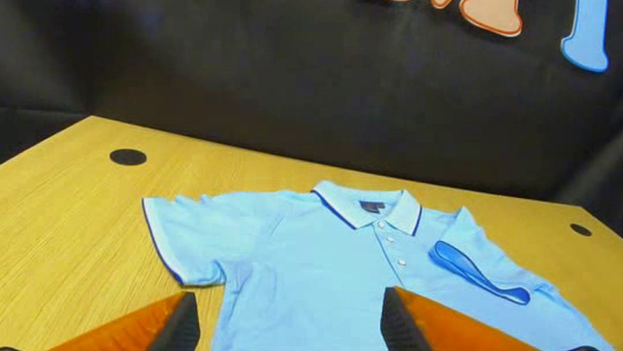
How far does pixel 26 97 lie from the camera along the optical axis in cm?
48.3

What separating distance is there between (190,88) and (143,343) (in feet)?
1.696

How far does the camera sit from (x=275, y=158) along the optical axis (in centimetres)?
62.2

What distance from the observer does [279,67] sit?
0.543 metres

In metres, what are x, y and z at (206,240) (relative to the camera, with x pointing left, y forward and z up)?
(0.102, 0.349, -0.074)

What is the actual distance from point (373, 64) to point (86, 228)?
0.474 metres

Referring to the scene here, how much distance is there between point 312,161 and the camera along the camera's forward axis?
634 mm

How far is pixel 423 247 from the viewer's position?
44.4 centimetres

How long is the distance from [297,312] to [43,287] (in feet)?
0.683

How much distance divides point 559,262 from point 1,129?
967mm

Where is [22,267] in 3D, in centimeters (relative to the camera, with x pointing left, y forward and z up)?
(23.7, 23.1, -9.4)

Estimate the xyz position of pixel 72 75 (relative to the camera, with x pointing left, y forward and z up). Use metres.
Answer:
(0.402, 0.507, 0.181)

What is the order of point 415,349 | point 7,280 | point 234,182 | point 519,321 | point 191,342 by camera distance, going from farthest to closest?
point 234,182 > point 519,321 > point 7,280 > point 191,342 > point 415,349

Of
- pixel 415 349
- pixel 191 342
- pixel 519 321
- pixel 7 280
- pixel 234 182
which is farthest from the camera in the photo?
pixel 234 182

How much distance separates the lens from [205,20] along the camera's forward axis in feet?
1.614

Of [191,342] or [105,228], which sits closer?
[191,342]

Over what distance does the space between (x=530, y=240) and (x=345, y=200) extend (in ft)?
1.075

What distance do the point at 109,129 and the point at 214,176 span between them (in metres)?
0.221

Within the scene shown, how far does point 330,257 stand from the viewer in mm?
381

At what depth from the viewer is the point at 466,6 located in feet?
1.675

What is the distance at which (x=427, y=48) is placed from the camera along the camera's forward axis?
54.2cm

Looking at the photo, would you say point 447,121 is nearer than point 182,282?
No

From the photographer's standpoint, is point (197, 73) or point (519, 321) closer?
point (519, 321)
